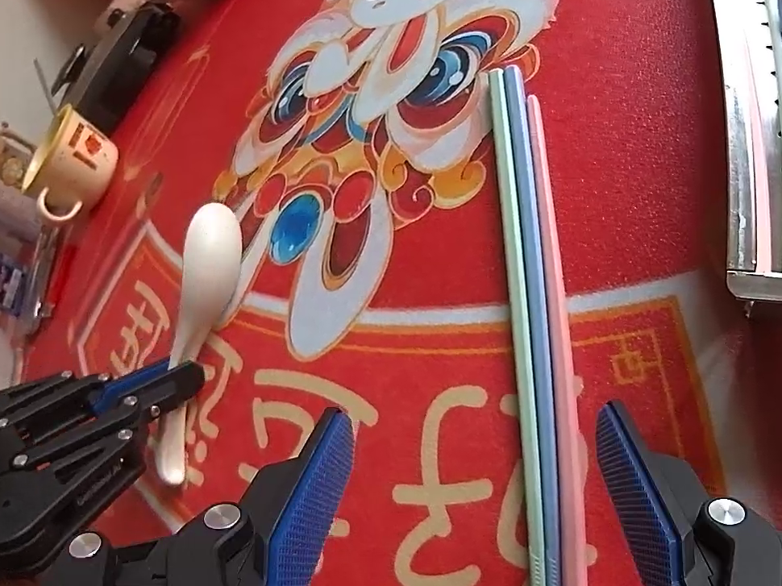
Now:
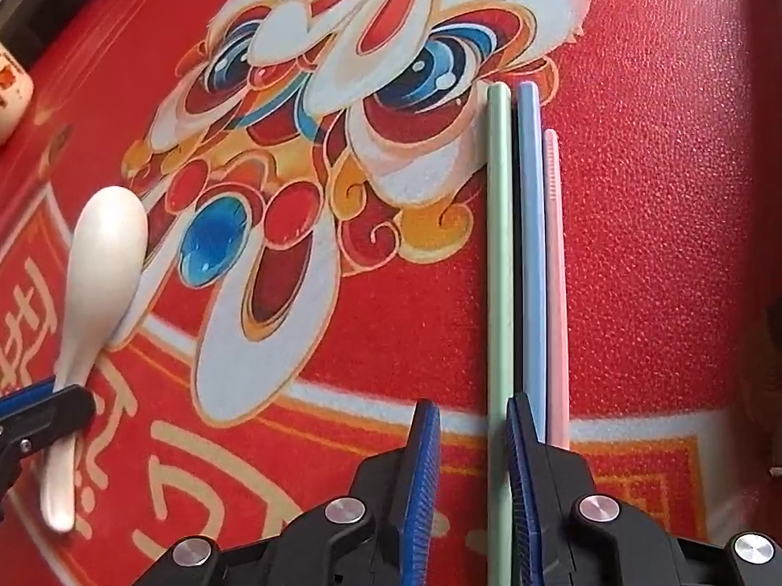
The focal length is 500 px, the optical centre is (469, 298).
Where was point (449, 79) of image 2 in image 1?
[458, 76]
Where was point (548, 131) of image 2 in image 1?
[531, 97]
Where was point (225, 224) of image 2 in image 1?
[303, 214]
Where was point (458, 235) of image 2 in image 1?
[475, 183]
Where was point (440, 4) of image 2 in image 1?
[445, 22]
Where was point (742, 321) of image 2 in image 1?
[703, 201]
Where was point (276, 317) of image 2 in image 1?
[348, 269]
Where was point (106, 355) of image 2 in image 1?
[215, 332]
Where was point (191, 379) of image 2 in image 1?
[286, 330]
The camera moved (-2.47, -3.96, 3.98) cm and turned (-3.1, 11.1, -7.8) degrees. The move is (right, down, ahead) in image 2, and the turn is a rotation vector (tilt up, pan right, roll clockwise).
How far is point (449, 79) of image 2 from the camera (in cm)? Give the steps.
Match in image 1: (458, 76)
Lens distortion: too large to triangulate
Depth: about 17.7 cm
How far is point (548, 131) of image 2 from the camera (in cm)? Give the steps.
Match in image 1: (531, 97)
Lens distortion: too large to triangulate
Depth: about 15.8 cm
